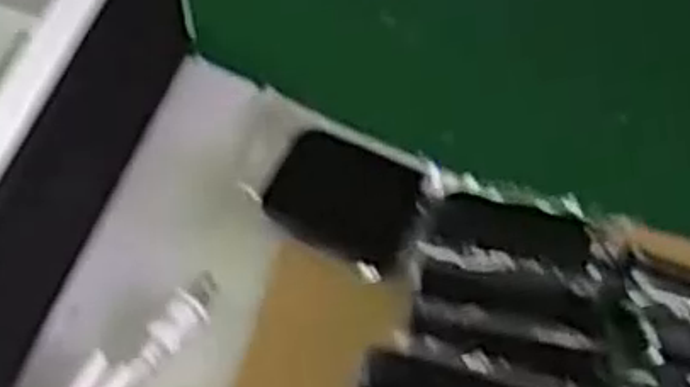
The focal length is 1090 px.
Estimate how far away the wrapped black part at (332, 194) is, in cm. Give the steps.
Opposite edges: (276, 167), (414, 229)
Physical span ≈ 8.3 cm
Apparent span = √((414 - 276)² + (229 - 167)²) = 151 px
Depth = focal length · physical span / apparent span = 1090 · 8.3 / 151 = 59.9 cm
